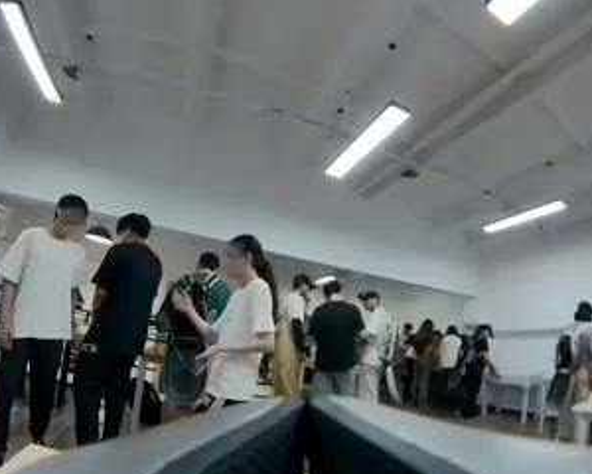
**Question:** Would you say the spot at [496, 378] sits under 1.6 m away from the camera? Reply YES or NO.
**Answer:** NO

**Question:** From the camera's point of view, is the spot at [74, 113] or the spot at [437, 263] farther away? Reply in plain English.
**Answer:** Farther: the spot at [437, 263]

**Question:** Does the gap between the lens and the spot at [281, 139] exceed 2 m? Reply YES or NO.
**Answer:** YES

